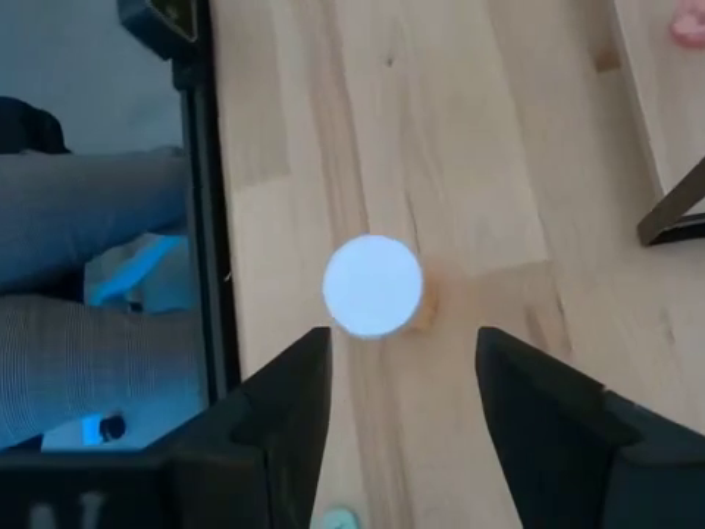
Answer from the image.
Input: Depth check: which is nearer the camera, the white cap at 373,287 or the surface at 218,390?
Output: Should be the white cap at 373,287.
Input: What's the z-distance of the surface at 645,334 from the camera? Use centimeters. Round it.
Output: Approximately 23 centimeters.
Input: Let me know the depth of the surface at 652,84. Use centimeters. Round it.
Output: Somewhere near 20 centimeters.
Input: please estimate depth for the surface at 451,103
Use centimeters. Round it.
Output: Around 28 centimeters.
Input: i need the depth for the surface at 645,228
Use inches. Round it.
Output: Around 9 inches.
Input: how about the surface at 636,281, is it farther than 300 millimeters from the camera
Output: no
